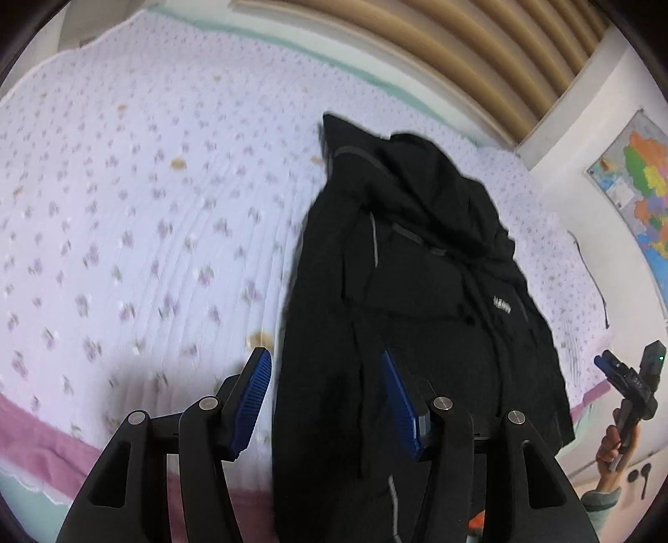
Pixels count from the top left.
the point at <330, 298> range from camera - 20.9 centimetres
the point at <200, 457> range from camera - 4.8 centimetres
the point at <196, 280> range from camera - 17.6 centimetres
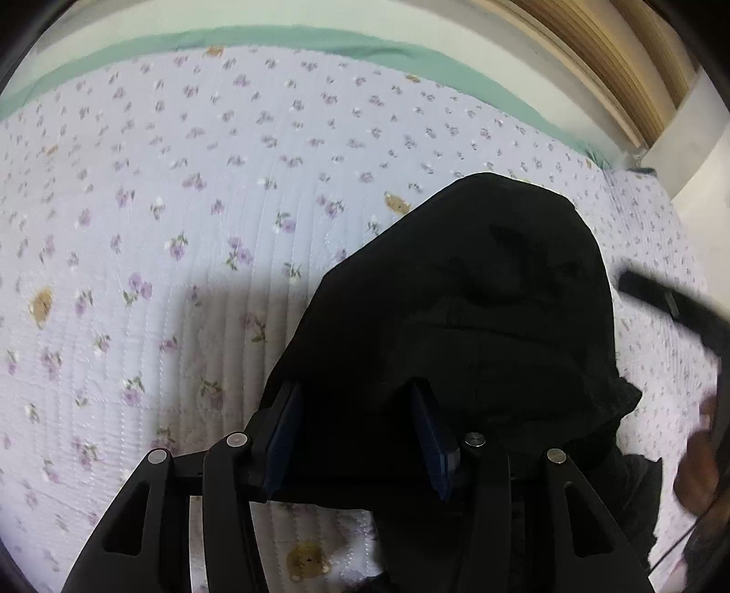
the point at <320, 80> range from camera - 21.2 centimetres
the point at <238, 277> range from camera - 13.9 centimetres
the point at <132, 269> range from camera - 11.6 centimetres
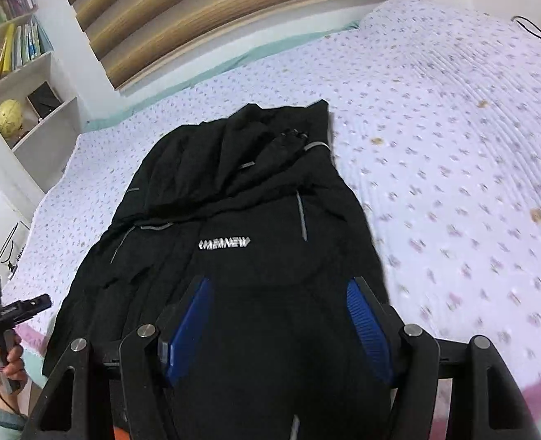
the point at <274, 161> range from camera - 36.7 centimetres
the point at <403, 347> range from camera - 6.6 centimetres
the point at <83, 162> range from camera - 96.8 centimetres
